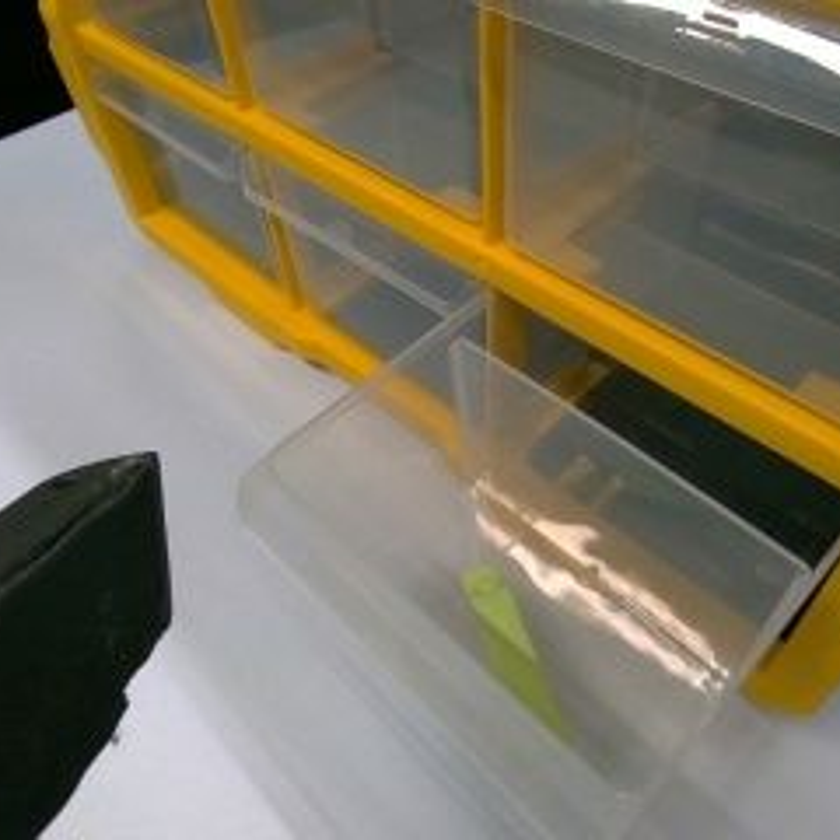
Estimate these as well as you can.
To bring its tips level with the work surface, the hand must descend 16.3cm.
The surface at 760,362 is 12.6cm above the work surface.
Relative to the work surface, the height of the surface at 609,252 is 13.5cm.
